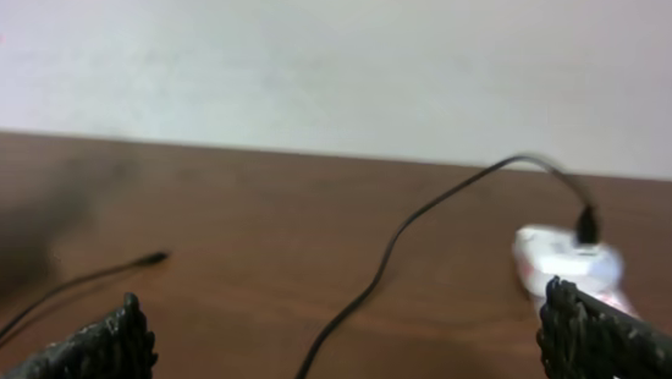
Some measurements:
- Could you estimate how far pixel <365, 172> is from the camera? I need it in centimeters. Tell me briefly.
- 59 centimetres or so.
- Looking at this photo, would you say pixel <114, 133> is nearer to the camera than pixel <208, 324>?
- No.
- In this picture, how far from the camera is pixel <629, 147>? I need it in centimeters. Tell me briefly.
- 56 centimetres.
